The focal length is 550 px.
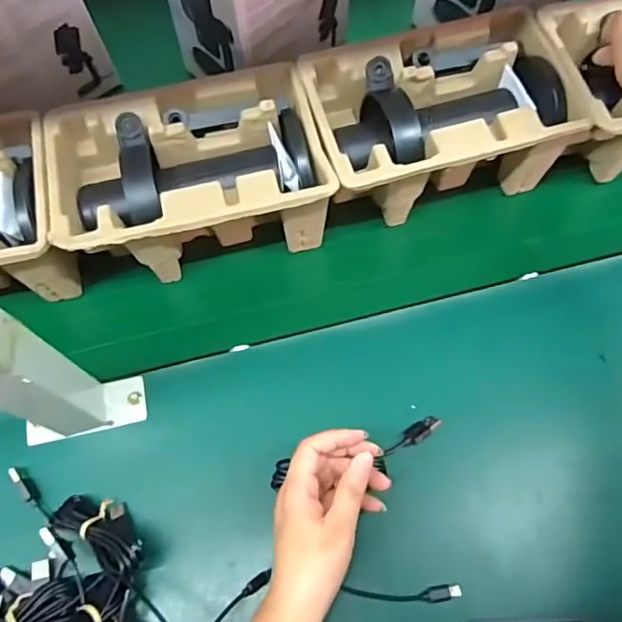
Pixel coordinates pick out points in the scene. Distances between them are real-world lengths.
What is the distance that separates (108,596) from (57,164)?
1.089ft

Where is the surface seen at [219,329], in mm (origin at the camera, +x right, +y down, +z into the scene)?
(-94, 20, 567)

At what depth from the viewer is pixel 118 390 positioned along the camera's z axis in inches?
18.77

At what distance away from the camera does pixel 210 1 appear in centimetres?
48.9

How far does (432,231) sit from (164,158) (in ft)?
0.927

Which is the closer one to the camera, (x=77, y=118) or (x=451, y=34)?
(x=77, y=118)

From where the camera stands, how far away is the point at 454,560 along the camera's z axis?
16.99 inches

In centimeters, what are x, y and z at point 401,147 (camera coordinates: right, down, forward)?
(7.8, -14.1, 47.3)

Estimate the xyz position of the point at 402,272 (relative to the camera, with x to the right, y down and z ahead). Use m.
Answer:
(0.099, -0.042, 0.598)

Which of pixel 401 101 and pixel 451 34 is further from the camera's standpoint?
pixel 451 34

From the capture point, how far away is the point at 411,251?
592 millimetres

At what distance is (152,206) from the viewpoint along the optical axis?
0.445m

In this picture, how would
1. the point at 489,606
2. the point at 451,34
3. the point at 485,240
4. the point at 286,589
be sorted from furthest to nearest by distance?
the point at 485,240
the point at 451,34
the point at 489,606
the point at 286,589

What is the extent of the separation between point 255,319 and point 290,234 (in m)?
0.119

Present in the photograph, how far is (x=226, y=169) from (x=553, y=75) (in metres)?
0.297

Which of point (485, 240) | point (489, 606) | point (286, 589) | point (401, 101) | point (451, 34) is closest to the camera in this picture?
point (286, 589)

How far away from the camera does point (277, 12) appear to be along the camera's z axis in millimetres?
505

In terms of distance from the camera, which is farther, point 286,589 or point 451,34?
point 451,34

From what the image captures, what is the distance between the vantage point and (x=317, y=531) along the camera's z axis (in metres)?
0.359

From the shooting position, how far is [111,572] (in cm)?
39.0

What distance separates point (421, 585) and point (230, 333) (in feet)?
0.961

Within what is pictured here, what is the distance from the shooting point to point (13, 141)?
0.478m

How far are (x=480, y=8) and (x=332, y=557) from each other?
538 millimetres
